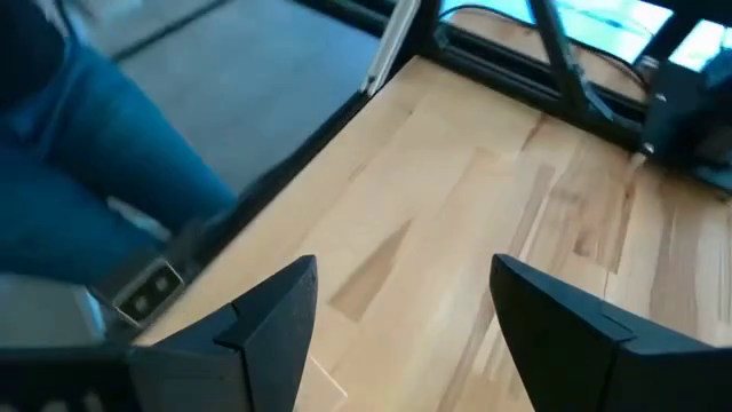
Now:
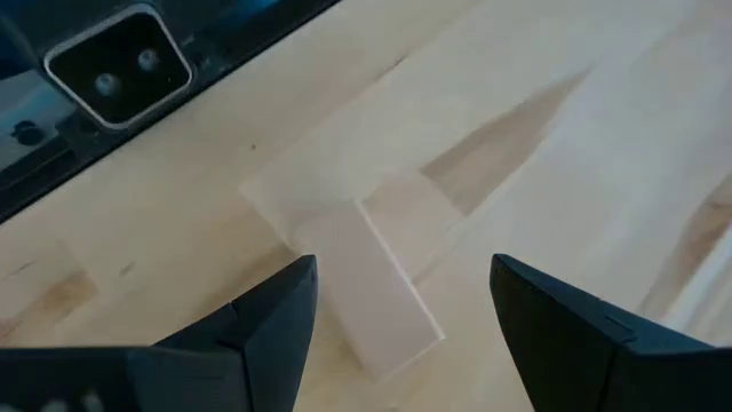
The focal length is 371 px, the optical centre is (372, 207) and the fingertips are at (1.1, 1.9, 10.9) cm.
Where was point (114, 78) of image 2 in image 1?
[144, 299]
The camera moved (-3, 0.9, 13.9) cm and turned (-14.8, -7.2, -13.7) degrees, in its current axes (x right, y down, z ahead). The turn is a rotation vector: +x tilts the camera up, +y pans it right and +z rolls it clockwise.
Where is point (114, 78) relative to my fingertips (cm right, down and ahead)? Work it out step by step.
Same point in image 1: (144, 299)
Lens distortion: small
With the camera's turn undone = (144, 299) rotated by (14.8, 7.2, 13.7) degrees = (203, 153)
Disparity in x = 203 − 114 = 89 px
Pixels from centre = 203 − 372 = -169 px
Depth = (focal length × move right − pixels from centre × move ahead) / disparity = (371 × (-3) − (-169) × 13.9) / 89 = (-1113 − (-2349.1)) / 89 = 1236.1 / 89 = 13.9 cm
Right of the camera = (x − centre x) × depth / focal length = (114 − 372) × 13.9 / 371 = -9.7 cm
Down from the camera = (y − centre y) × depth / focal length = (78 − 207) × 13.9 / 371 = -4.8 cm
From the fingertips = (right, down, depth) − fingertips = (-9.7, -4.8, 13.9) − (1.1, 1.9, 10.9) = (-10.8, -6.7, 3.0) cm
Would the fingertips close on that exact spot? no
